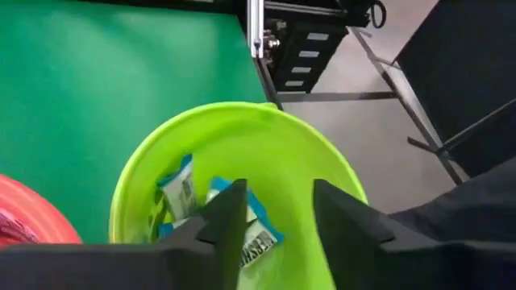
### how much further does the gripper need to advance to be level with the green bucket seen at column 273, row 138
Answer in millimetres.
99 mm

